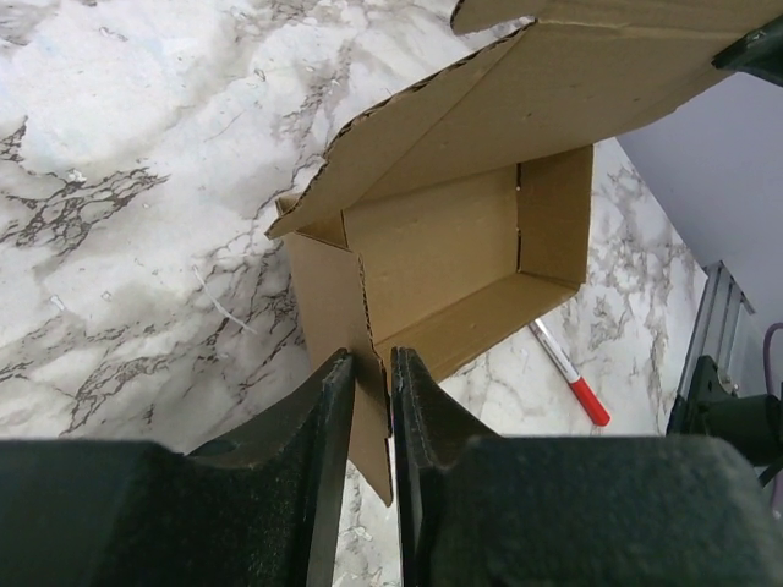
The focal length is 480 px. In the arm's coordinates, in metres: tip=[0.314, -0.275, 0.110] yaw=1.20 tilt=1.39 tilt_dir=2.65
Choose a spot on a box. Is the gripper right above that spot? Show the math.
Box: at (436, 232)
Spot straight below the gripper: (260, 421)
Gap right in the image ≈ 0.063 m
Gap up in the image ≈ 0.097 m
Image right, in the arm's axes = (cos(yaw), sin(yaw)) = (cos(1.20), sin(1.20)) = (0.362, 0.932)
Image up, in the arm's axes = (-sin(yaw), cos(yaw)) = (-0.932, 0.362)
Move = gap right × image right + gap up × image up = 0.063 × (0.362, 0.932) + 0.097 × (-0.932, 0.362) = (-0.068, 0.094) m
New position = tip + move = (0.314, -0.275) + (-0.068, 0.094) = (0.246, -0.181) m
Length of the move = √((-0.068)² + 0.094²) = 0.116 m
Lined up (within 0.02 m)? 0.116 ≥ 0.02, so no
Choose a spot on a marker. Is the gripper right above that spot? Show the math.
Marker: at (591, 404)
Spot straight below the gripper: (260, 421)
Gap right in the image ≈ 0.253 m
Gap up in the image ≈ 0.045 m
Image right, in the arm's axes = (cos(yaw), sin(yaw)) = (cos(1.20), sin(1.20)) = (0.362, 0.932)
Image up, in the arm's axes = (-sin(yaw), cos(yaw)) = (-0.932, 0.362)
Move = gap right × image right + gap up × image up = 0.253 × (0.362, 0.932) + 0.045 × (-0.932, 0.362) = (0.050, 0.252) m
New position = tip + move = (0.314, -0.275) + (0.050, 0.252) = (0.364, -0.023) m
Length of the move = √(0.050² + 0.252²) = 0.257 m
Lined up (within 0.02 m)? 0.257 ≥ 0.02, so no
